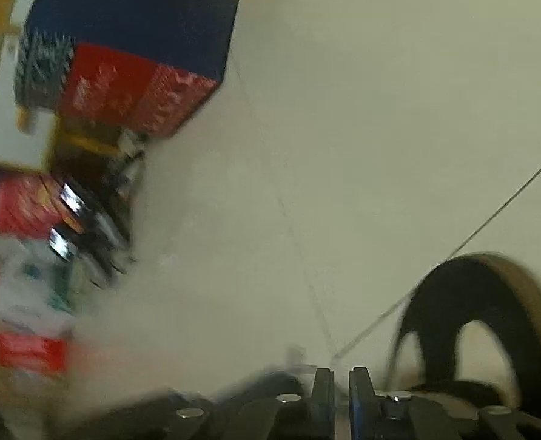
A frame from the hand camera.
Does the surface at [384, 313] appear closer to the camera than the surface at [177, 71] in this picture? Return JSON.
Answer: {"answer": true}
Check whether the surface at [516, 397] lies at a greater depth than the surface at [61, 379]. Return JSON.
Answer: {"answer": false}
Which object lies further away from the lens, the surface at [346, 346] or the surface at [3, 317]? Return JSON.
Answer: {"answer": "surface at [3, 317]"}
